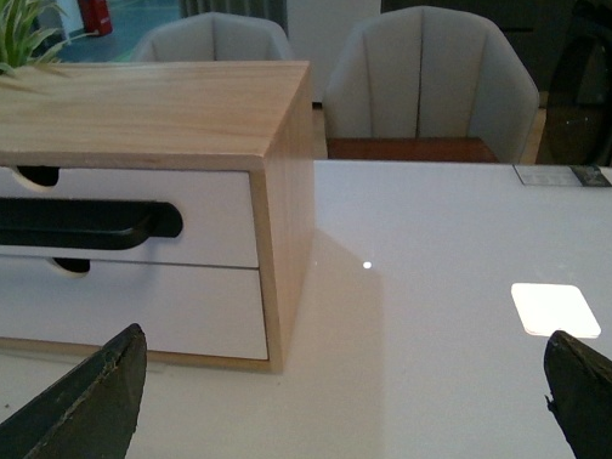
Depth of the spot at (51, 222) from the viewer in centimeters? 34.3
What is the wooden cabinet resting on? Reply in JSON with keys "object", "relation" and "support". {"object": "wooden cabinet", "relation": "on", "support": "white table"}
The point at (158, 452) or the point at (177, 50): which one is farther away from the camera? point at (177, 50)
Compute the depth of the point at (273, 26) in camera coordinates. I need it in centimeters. 112.9
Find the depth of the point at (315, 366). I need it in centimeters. 44.8
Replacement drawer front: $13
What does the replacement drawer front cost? $13
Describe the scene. A light wood cabinet with white drawer fronts sits on a shiny white table. Padded, light-coloured chairs stand behind it, and some green leaves show in the upper left. Two dark gripper fingers reach in from the bottom corners.
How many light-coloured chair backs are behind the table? Two
